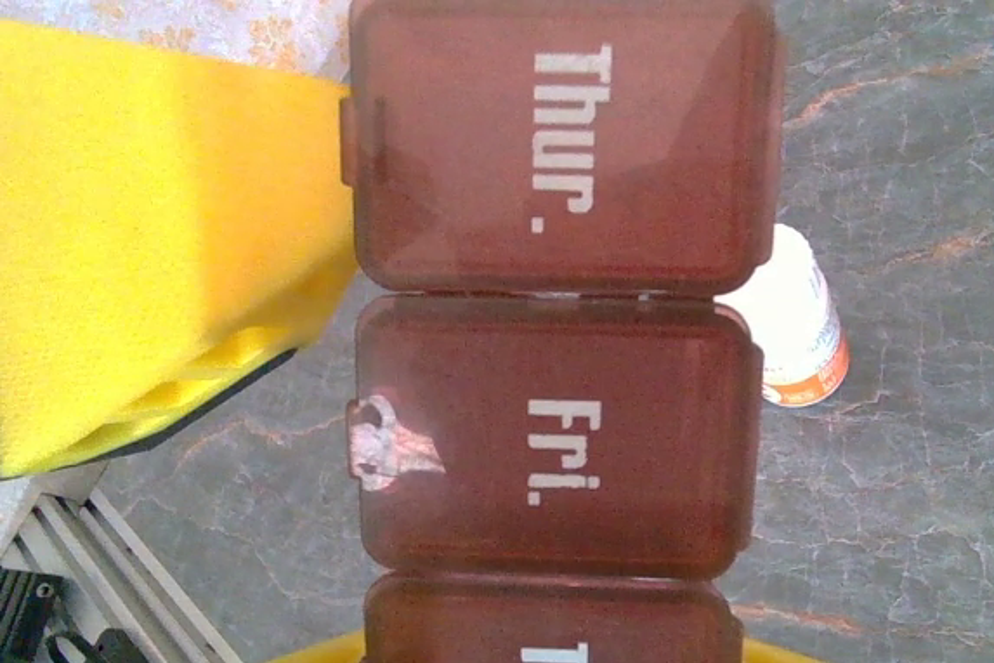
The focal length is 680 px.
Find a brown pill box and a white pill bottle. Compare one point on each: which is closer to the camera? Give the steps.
Brown pill box: pixel (542, 146), depth ≈ 6.4 cm
White pill bottle: pixel (784, 302), depth ≈ 23.2 cm
Compare the depths: 6.4 < 23.2
Answer: brown pill box
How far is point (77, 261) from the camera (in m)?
0.065
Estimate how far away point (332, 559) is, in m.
0.406
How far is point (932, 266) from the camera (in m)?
0.293
